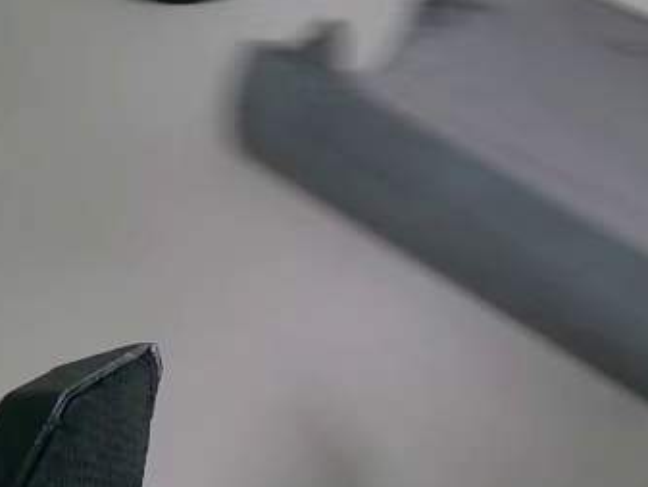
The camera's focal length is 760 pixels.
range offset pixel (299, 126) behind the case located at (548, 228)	0.03 m
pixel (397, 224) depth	0.22 m
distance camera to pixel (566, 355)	0.20 m
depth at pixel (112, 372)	0.09 m
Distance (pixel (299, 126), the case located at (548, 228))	0.08 m
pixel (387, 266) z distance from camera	0.22 m
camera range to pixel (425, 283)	0.22 m
